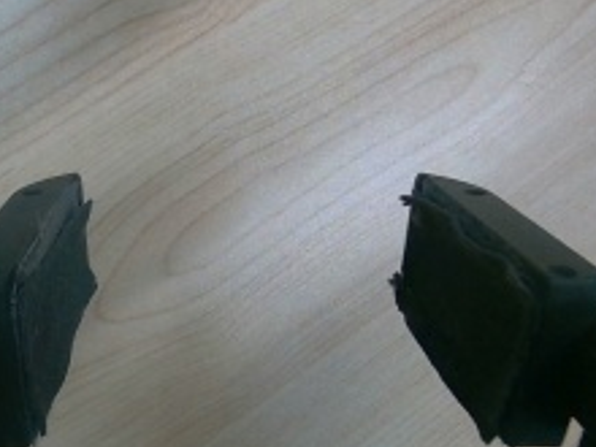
What depth does the camera see the table at (285, 71) at?
a: 159 mm
b: 252 mm
c: 100 mm
a
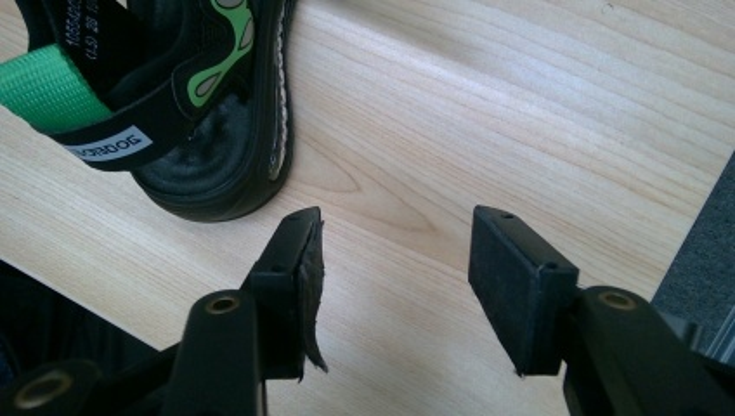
What depth does the camera see the white tag at (108, 144) at?
a: 111 mm
b: 59 mm
a
